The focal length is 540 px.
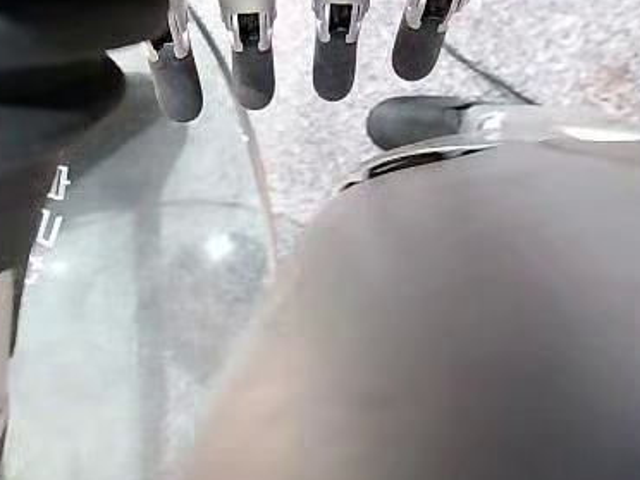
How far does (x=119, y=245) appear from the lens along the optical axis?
714 millimetres

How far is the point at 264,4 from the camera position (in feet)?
0.451

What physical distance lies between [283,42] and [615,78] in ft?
1.209

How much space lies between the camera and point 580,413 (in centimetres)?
9.2

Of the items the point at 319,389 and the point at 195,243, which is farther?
the point at 195,243

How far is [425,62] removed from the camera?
0.167m

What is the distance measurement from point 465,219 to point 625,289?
0.130 feet

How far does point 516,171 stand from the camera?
0.128 m

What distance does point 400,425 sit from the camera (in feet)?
0.314

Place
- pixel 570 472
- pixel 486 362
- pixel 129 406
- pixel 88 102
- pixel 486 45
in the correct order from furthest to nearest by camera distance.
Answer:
pixel 129 406 > pixel 486 45 > pixel 486 362 > pixel 570 472 > pixel 88 102

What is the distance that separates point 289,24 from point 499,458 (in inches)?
25.35

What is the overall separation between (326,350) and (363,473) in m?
0.022

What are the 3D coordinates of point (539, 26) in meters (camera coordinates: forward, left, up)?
(0.602, -0.236, 0.232)

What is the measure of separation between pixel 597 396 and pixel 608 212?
1.37 inches

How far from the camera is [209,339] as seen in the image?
71.1cm

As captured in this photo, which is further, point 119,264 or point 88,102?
point 119,264

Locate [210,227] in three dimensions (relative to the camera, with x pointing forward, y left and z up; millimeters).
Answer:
(694, 144, 15)

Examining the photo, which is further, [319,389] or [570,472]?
[319,389]

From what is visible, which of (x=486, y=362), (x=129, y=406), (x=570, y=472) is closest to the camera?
(x=570, y=472)

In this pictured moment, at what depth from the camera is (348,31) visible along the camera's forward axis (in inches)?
6.33

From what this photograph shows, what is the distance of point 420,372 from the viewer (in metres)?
0.105

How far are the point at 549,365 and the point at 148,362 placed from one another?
0.701 meters

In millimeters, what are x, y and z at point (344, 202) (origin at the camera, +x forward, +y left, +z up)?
(150, -7, 10)
